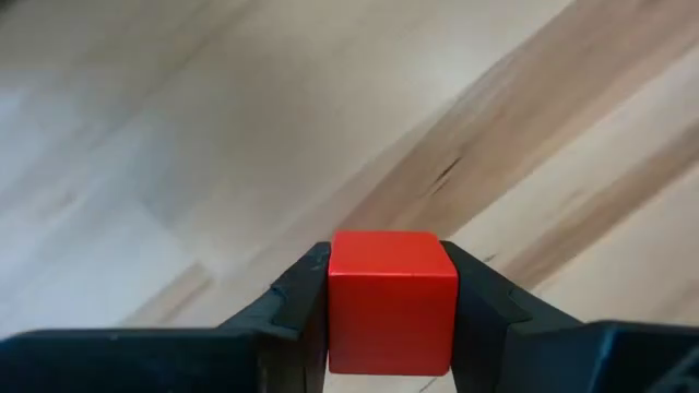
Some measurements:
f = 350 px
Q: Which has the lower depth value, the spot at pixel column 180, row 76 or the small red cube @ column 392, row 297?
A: The small red cube @ column 392, row 297.
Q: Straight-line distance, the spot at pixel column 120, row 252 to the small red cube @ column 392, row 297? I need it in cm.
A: Looks like 10.0cm.
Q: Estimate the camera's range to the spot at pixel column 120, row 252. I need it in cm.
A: 12.4cm or so.
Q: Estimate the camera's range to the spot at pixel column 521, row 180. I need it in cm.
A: Somewhere near 13.5cm.
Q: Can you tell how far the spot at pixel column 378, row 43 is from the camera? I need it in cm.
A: It's roughly 11.9cm from the lens.
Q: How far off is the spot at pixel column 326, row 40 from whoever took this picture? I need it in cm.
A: About 11.7cm.
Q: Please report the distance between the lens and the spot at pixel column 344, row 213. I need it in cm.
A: Its depth is about 13.0cm.
